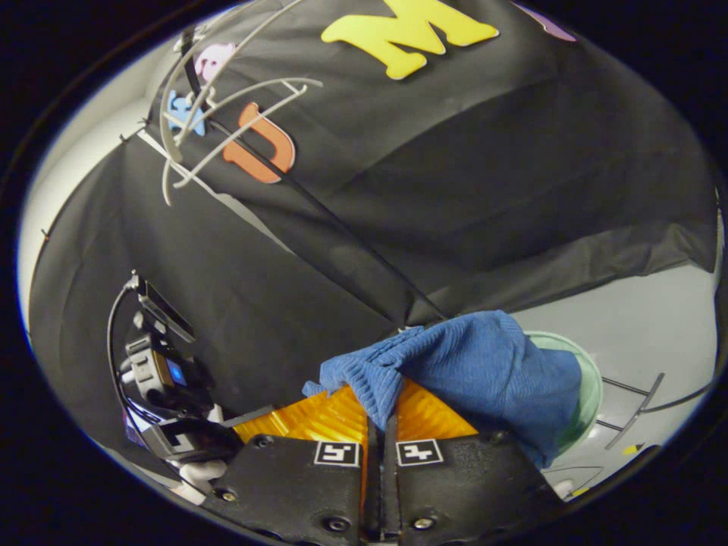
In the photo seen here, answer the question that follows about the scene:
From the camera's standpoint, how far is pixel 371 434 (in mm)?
77

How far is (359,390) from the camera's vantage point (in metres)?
0.10

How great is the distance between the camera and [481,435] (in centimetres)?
5.9

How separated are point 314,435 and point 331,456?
0.02 m

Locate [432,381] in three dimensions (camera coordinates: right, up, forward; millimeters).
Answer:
(38, -69, 121)

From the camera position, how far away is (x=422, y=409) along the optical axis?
0.09 m

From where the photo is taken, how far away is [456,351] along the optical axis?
4.93 inches

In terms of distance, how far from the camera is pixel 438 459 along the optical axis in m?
0.05

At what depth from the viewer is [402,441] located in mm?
63

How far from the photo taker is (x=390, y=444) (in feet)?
0.22

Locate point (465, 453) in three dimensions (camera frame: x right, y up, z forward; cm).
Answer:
(3.1, -6.5, 5.1)

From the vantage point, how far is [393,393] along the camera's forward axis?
98mm

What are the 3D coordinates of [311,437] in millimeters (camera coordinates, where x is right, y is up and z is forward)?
(-22, -72, 73)
